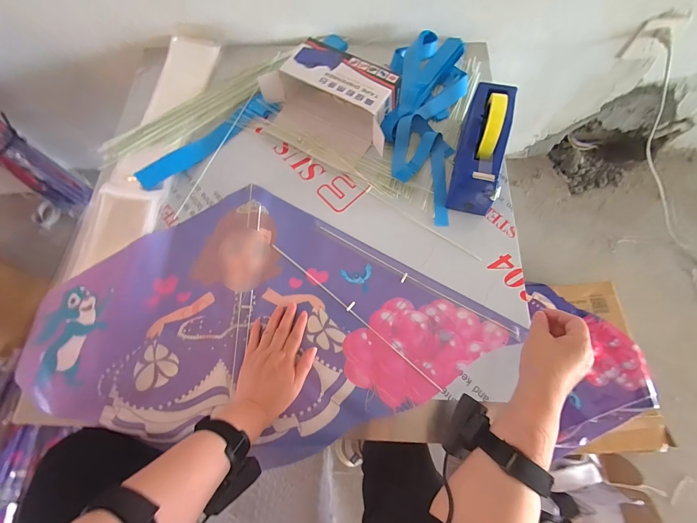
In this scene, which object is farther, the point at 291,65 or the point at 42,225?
the point at 42,225

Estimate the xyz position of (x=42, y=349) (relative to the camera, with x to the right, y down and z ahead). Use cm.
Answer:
(-48.2, 13.8, 49.4)

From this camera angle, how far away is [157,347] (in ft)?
1.63

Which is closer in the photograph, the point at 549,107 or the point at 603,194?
the point at 549,107

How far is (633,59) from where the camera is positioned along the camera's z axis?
2.456 ft

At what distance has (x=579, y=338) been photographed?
0.37 meters

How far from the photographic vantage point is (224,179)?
607mm

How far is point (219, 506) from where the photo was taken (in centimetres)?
36.2

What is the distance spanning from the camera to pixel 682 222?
3.113 ft

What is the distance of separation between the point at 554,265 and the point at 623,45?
580 millimetres

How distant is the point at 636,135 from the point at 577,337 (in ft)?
3.51

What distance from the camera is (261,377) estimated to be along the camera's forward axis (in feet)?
1.47

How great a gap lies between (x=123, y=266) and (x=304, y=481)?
67.8 centimetres

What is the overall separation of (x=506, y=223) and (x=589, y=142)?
88.8 cm

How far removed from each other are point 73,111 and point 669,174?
76.16 inches

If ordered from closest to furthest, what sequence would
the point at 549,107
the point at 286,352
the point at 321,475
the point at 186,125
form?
the point at 286,352 → the point at 186,125 → the point at 321,475 → the point at 549,107

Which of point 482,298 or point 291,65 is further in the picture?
point 291,65

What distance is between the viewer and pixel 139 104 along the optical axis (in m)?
0.68

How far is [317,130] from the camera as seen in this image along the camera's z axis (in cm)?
61.8

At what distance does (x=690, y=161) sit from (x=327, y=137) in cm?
123.9

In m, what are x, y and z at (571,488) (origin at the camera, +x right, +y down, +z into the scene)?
(0.518, 0.527, 0.732)

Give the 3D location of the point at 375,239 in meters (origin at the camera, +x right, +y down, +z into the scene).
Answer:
(0.047, -0.039, 0.554)

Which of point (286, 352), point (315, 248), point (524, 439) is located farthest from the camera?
point (315, 248)
